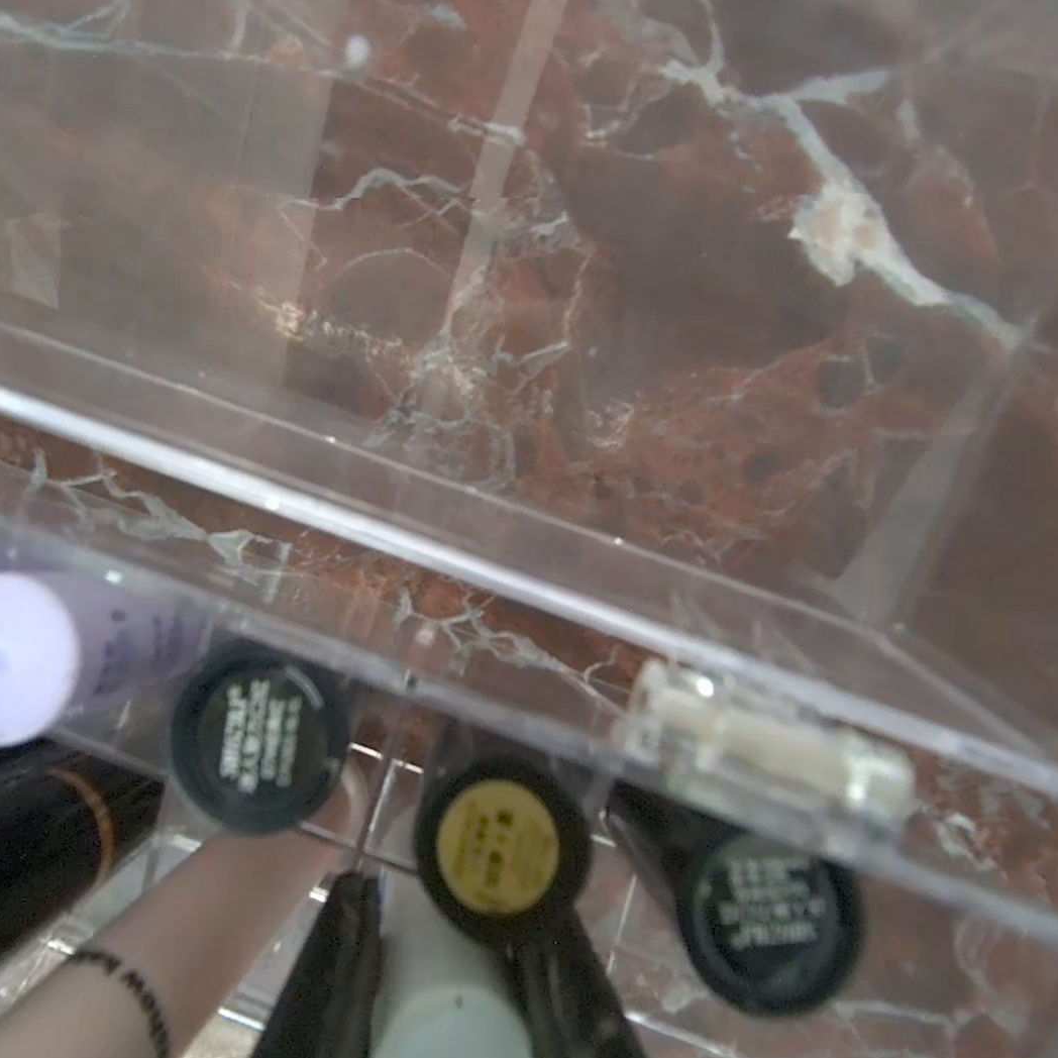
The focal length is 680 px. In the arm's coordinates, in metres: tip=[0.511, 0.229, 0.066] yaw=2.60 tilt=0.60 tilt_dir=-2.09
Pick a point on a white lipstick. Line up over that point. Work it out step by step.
White lipstick: at (449, 1045)
Where the gripper would land: (445, 901)
Error right in the image ≈ 0.002 m
Error up in the image ≈ -0.003 m
Image right, in the arm's axes = (cos(yaw), sin(yaw)) = (cos(2.60), sin(2.60)) = (-0.857, 0.516)
Image up, in the arm's axes = (-sin(yaw), cos(yaw)) = (-0.516, -0.857)
Move = error right × image right + error up × image up = 0.002 × (-0.857, 0.516) + (-0.003) × (-0.516, -0.857) = (0.000, 0.004) m
Target = tip + move = (0.511, 0.229) + (0.000, 0.004) = (0.511, 0.233) m
Distance to move = √(0.000² + 0.004²) = 0.004 m
Lined up before the move (within 0.02 m)? 0.004 < 0.02, so yes
